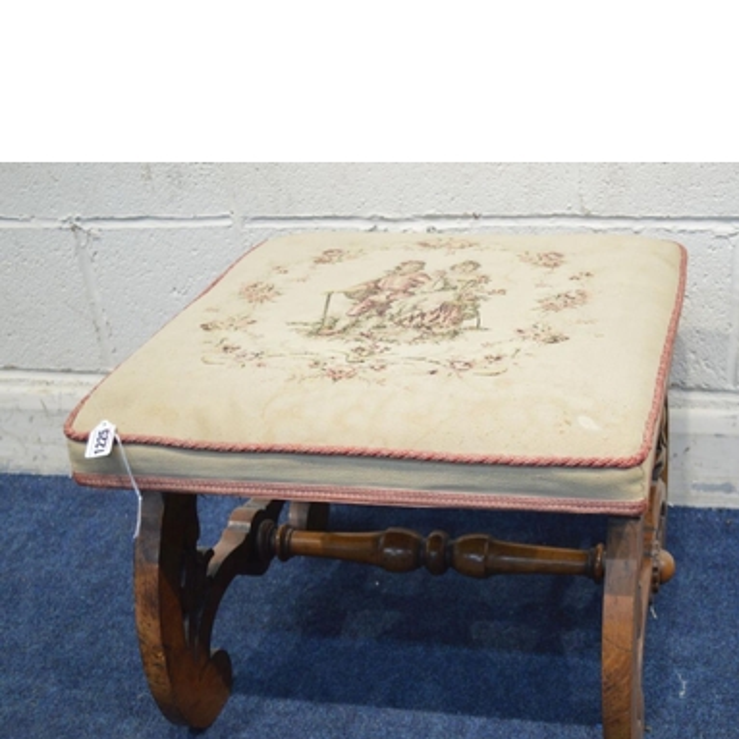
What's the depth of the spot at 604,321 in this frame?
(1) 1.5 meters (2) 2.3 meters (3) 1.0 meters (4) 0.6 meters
1
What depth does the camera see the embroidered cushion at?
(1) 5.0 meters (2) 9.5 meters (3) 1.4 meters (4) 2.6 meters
3
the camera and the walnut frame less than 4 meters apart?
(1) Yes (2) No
1
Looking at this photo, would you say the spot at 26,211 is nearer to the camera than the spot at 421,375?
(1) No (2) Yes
1
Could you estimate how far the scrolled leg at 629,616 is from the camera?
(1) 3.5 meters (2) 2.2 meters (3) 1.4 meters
3
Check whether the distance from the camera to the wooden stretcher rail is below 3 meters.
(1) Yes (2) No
1
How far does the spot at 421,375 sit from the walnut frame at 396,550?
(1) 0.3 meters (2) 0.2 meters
1
